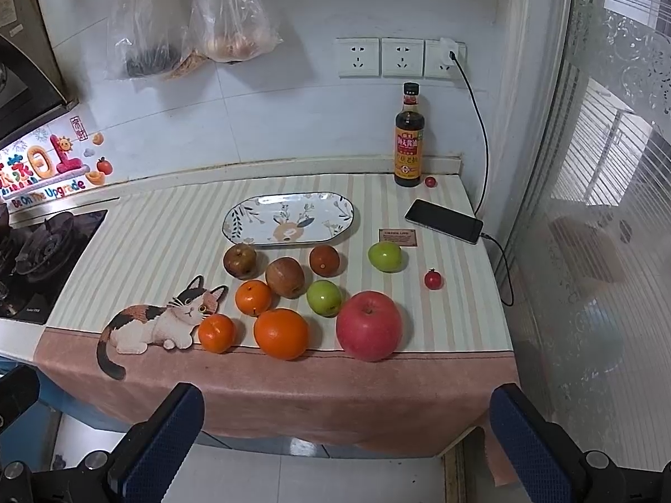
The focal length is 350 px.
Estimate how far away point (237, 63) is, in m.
0.59
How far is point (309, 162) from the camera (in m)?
0.80
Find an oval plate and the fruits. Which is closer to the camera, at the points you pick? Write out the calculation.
Oval plate: pixel (288, 222), depth ≈ 70.5 cm
Fruits: pixel (282, 334), depth ≈ 48.7 cm
Comparison: 48.7 < 70.5
Closer: fruits
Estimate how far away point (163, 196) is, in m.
0.82
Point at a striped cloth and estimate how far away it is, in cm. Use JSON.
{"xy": [166, 249], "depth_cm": 69.5}
